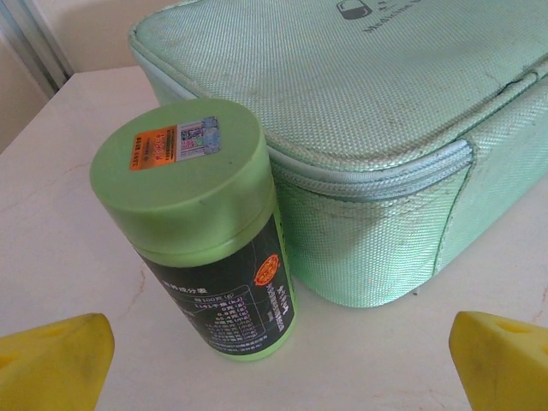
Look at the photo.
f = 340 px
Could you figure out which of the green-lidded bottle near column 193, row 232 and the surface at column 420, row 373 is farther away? surface at column 420, row 373
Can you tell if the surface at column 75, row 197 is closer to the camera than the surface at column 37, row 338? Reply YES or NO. NO
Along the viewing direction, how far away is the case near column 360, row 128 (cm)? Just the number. 11.0
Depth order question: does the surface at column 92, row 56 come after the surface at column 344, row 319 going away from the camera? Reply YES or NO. YES
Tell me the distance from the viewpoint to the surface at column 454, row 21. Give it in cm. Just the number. 15.6
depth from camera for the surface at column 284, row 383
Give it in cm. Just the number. 14.7
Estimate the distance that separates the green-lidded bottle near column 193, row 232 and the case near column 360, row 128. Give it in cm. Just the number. 6.3
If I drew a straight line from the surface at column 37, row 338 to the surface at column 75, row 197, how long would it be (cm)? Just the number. 20.4
